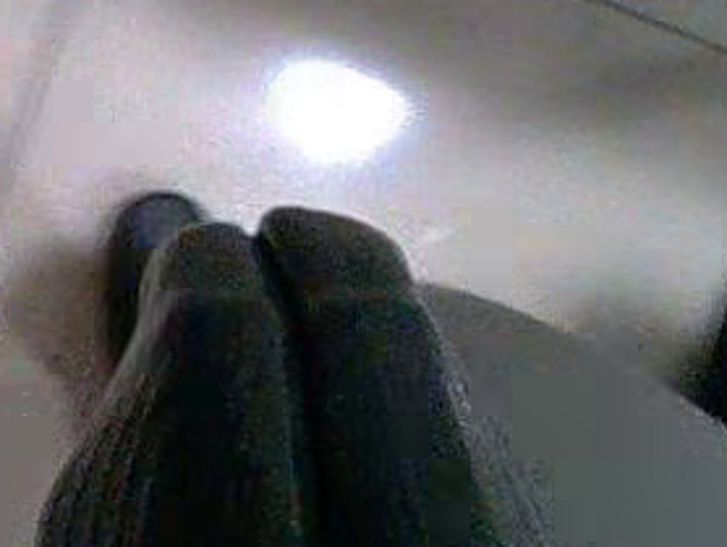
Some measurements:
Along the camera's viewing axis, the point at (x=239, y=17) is 58.4 centimeters out.
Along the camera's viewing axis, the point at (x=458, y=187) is 62.6 centimeters out.
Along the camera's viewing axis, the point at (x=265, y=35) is 58.8 centimeters out.
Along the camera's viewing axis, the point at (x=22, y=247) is 57.0 centimeters out.
